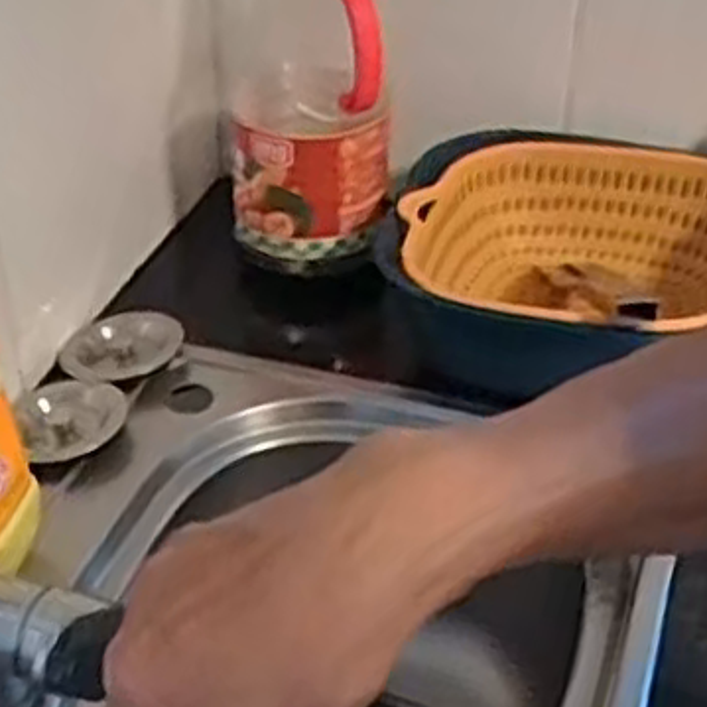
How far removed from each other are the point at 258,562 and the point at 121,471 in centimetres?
48.7

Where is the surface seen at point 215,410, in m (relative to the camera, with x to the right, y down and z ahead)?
(-0.093, 0.039, 0.822)

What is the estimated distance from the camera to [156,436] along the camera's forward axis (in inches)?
31.91

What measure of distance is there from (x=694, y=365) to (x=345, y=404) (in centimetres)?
46.9

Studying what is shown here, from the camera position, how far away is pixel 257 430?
78.4cm

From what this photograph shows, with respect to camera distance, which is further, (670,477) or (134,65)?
(134,65)

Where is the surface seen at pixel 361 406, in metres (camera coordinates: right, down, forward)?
(0.005, 0.036, 0.822)

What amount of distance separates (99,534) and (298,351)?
267 mm

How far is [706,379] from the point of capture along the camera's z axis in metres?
0.36

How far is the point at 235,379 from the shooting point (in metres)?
0.85

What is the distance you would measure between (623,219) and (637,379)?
23.25 inches

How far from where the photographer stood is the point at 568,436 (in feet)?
1.13

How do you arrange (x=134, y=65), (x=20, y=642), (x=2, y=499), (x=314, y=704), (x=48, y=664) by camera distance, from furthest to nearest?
(x=134, y=65) → (x=2, y=499) → (x=20, y=642) → (x=48, y=664) → (x=314, y=704)

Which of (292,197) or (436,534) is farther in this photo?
(292,197)

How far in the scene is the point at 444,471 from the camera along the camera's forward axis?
33.4 cm

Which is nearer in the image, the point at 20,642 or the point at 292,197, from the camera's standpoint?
the point at 20,642

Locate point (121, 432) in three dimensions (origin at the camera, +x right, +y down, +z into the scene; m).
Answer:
(-0.155, 0.053, 0.814)

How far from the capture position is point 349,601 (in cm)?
32.1

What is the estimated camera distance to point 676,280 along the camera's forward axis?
0.92 m

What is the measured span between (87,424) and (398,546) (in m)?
0.51

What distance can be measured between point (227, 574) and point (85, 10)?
852mm

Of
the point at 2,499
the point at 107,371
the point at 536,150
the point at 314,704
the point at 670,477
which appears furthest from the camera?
the point at 536,150

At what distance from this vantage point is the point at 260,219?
896 mm
